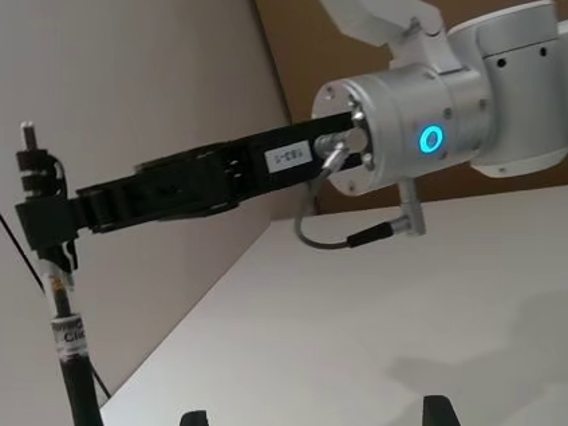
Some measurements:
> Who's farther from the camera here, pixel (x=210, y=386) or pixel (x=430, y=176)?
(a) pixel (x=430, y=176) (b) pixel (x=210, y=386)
a
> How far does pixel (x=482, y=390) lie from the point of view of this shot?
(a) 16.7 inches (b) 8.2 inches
a
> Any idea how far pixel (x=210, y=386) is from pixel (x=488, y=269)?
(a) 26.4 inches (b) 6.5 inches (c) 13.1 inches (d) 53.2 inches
c
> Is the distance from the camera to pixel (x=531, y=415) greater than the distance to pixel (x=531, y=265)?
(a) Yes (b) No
b
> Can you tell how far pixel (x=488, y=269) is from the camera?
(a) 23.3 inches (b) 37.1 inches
a
